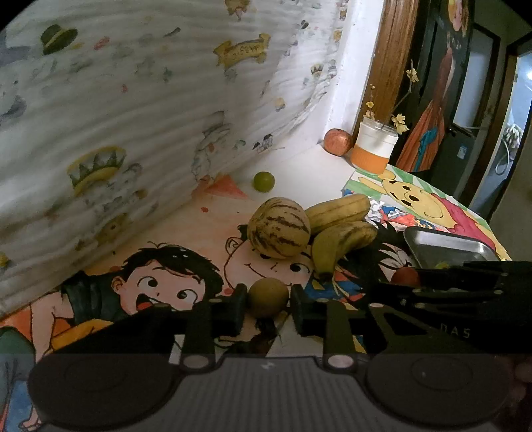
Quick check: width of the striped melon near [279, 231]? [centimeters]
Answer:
About 5.1 centimeters.
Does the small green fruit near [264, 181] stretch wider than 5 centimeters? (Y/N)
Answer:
N
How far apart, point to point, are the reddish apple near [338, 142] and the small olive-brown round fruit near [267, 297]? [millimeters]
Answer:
About 439 millimeters apart.
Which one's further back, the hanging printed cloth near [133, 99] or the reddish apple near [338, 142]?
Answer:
The reddish apple is further away.
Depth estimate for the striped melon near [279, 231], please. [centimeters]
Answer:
It's about 18.6 centimeters away.
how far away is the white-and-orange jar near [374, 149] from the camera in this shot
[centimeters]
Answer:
Maybe 43.5 centimeters.
